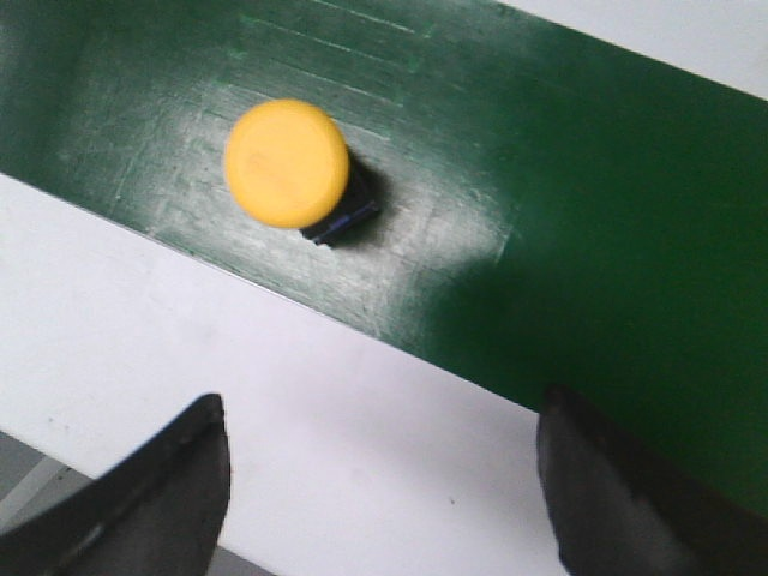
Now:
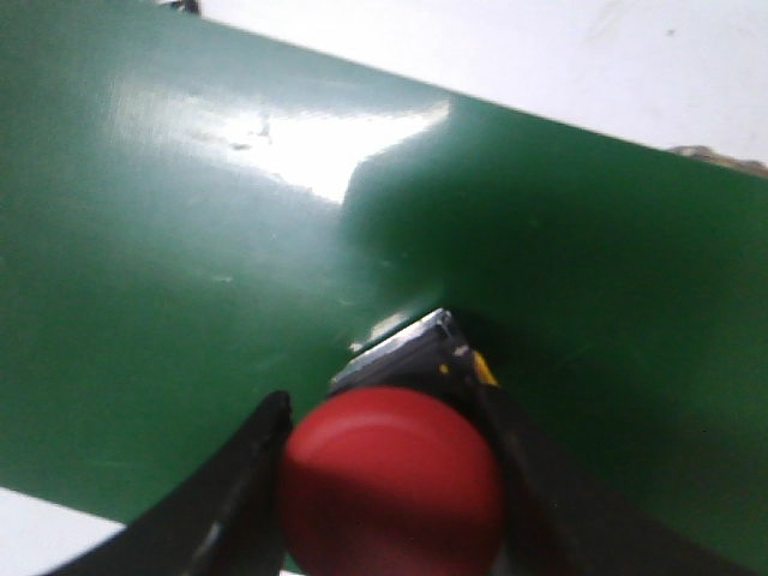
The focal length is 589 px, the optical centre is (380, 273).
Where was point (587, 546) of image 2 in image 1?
on the gripper
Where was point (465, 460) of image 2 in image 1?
moved
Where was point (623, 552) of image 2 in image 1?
on the gripper
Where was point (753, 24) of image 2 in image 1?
out of view
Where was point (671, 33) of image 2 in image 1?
out of view
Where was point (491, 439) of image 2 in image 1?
on the gripper
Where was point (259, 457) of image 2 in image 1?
on the gripper
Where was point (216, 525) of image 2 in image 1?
on the gripper
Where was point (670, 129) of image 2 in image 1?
out of view
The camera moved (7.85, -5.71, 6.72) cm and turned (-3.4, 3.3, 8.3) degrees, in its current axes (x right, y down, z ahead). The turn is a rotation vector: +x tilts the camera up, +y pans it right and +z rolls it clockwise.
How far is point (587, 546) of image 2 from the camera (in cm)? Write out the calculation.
Same point in image 1: it moves with the camera, so can't triangulate
Depth by eye ~ 6.5 cm
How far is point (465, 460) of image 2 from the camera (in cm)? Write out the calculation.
Same point in image 1: it moved, so can't triangulate
Depth by eye ~ 8.9 cm
